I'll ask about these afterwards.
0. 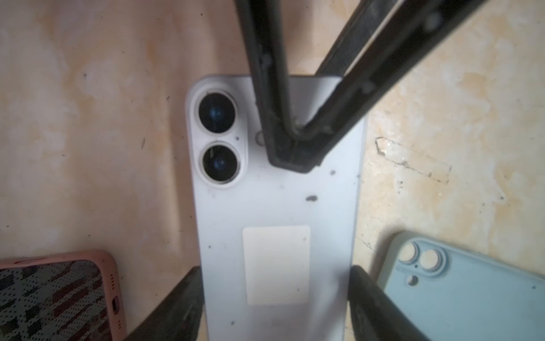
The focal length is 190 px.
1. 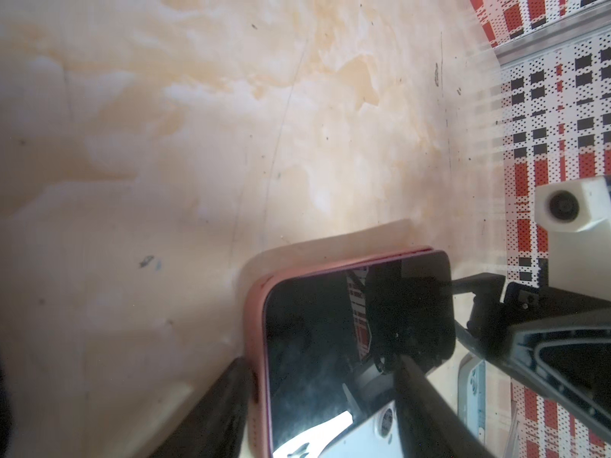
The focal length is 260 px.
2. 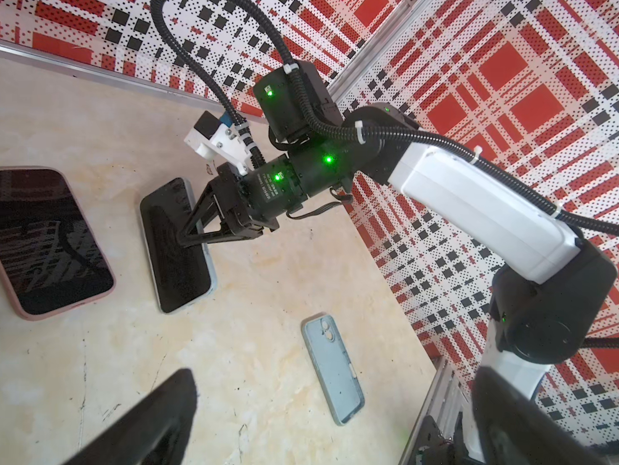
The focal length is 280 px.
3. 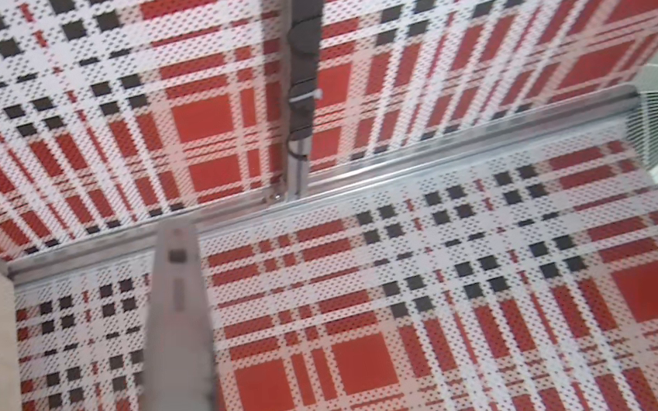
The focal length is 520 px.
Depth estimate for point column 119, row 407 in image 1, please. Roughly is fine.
roughly 8cm

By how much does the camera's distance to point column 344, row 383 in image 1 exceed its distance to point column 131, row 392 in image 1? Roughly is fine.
roughly 4cm

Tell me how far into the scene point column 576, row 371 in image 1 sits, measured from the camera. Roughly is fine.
roughly 12cm

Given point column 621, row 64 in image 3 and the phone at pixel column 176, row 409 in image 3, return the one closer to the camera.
the phone at pixel column 176, row 409 in image 3

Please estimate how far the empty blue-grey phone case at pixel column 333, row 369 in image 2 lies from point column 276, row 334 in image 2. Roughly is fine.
roughly 11cm

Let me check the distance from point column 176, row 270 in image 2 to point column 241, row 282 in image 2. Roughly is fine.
roughly 11cm

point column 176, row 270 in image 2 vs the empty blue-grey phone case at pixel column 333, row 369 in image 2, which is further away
the empty blue-grey phone case at pixel column 333, row 369 in image 2

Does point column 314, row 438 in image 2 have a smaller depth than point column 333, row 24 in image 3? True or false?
true

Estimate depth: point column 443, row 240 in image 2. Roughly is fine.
roughly 70cm

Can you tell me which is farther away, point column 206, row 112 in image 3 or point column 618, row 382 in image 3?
point column 618, row 382 in image 3

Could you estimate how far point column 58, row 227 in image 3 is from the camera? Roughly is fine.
roughly 70cm

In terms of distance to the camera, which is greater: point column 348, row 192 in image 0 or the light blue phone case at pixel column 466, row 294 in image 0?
the light blue phone case at pixel column 466, row 294 in image 0

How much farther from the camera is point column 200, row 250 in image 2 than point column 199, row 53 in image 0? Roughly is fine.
23cm

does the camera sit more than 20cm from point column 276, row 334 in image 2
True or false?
true

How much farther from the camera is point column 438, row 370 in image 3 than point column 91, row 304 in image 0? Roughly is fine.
62cm

